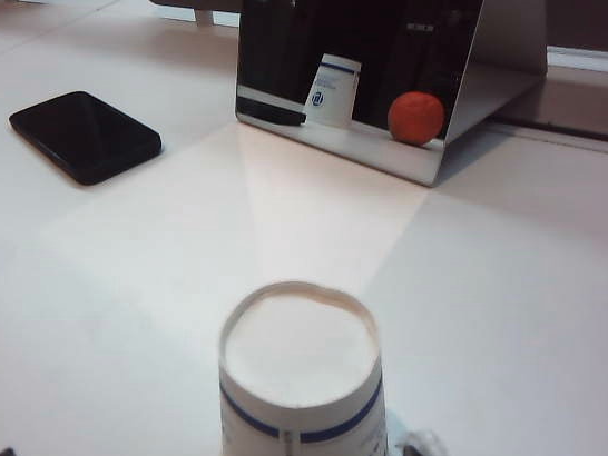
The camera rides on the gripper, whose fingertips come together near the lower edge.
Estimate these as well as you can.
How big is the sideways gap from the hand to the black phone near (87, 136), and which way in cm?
15.0 centimeters left
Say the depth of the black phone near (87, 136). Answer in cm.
44.3 centimeters
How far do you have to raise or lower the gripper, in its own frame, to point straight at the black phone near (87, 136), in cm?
6.0 centimeters down
